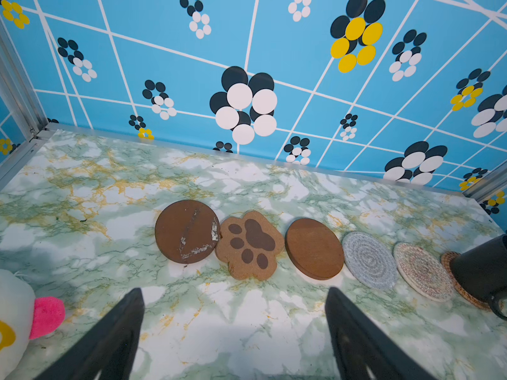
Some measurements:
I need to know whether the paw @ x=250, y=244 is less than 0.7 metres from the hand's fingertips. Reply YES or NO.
YES

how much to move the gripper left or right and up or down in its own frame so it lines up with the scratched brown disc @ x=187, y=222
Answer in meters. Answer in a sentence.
You'd move 0.076 metres left and 0.150 metres down.

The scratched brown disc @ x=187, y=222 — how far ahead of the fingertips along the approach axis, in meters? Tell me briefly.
Roughly 0.246 metres.

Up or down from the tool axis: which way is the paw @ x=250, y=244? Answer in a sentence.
Go down.

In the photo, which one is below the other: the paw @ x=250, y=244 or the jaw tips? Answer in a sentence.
In the photo, the jaw tips are below the paw @ x=250, y=244.

